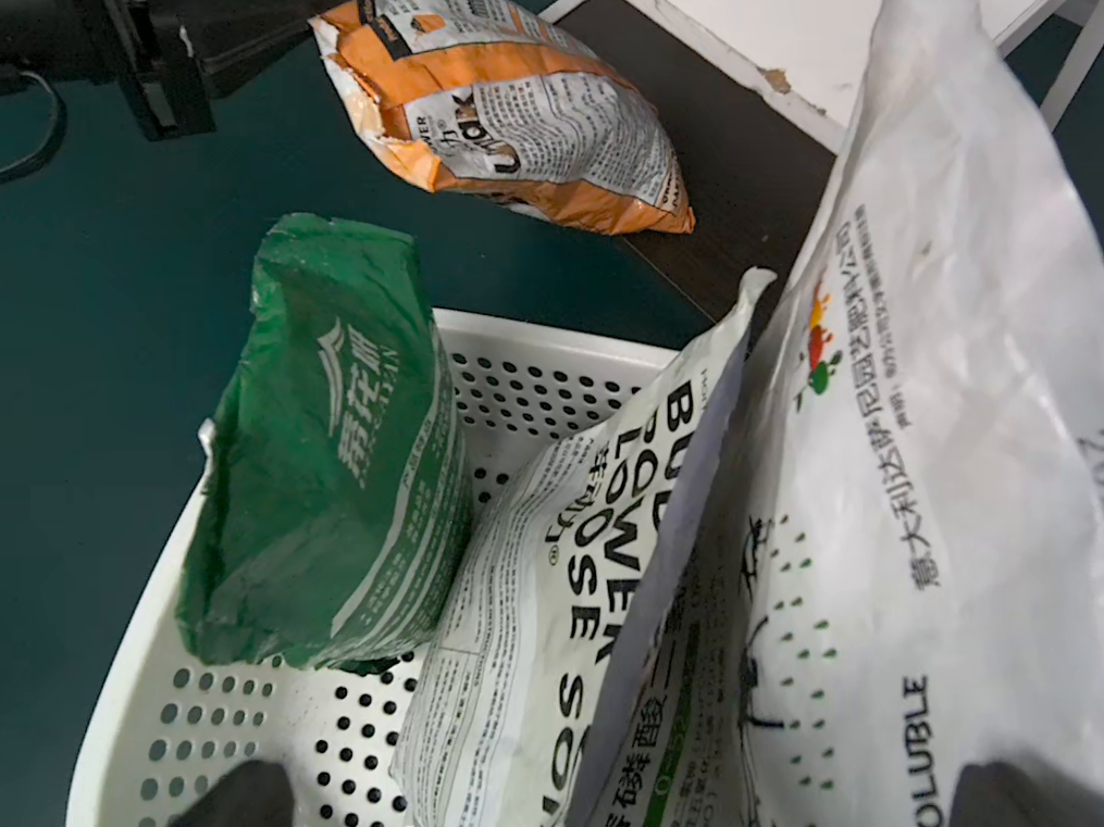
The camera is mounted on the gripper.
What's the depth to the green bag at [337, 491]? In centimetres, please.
21.2
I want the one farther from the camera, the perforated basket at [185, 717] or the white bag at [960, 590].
perforated basket
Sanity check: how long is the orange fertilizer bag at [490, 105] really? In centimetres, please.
16.1
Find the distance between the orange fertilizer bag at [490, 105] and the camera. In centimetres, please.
30.0
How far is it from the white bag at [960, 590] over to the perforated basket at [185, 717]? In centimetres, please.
29.4
